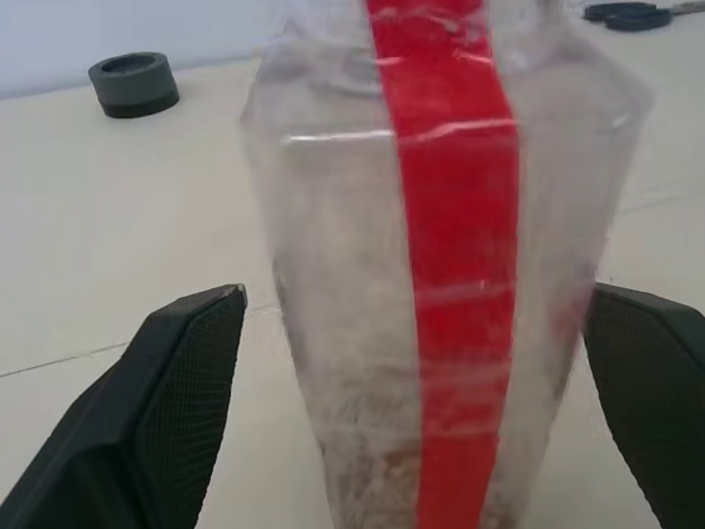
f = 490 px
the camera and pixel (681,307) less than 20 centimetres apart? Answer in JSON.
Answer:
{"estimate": true}
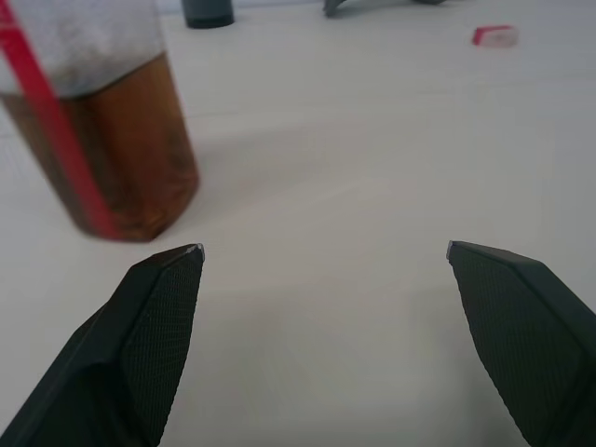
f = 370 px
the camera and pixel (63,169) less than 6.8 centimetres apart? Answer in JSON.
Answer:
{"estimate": false}
